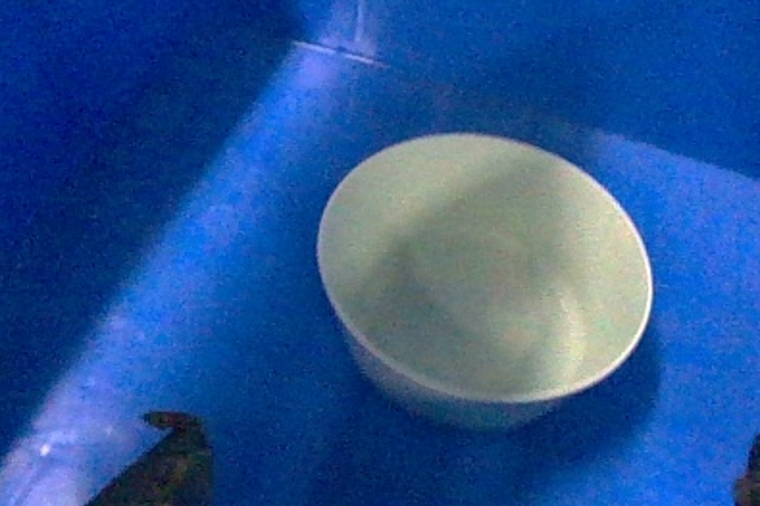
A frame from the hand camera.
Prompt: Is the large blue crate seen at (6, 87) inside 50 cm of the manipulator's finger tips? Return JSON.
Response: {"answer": true}

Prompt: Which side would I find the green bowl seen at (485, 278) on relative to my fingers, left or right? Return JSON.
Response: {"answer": "right"}

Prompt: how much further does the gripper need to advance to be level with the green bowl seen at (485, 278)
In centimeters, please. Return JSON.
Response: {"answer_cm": 20.0}

